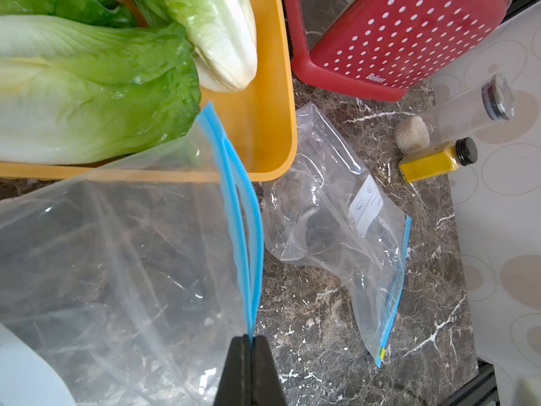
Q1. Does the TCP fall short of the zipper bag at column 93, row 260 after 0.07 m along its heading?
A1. Yes.

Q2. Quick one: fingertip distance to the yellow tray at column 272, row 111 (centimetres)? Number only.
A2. 25.7

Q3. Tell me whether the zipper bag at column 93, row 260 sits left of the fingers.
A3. Yes.

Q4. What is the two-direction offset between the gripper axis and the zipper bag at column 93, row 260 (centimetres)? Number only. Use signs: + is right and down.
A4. -14.1, 4.6

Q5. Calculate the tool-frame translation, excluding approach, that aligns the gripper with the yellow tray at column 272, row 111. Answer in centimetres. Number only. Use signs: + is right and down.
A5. 3.1, -6.1

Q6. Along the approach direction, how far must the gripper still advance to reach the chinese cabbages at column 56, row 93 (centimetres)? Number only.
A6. 10.2

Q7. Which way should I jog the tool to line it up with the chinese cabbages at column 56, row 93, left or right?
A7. left

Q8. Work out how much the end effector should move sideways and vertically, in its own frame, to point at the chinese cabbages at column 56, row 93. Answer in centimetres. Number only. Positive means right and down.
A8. -11.9, -8.4

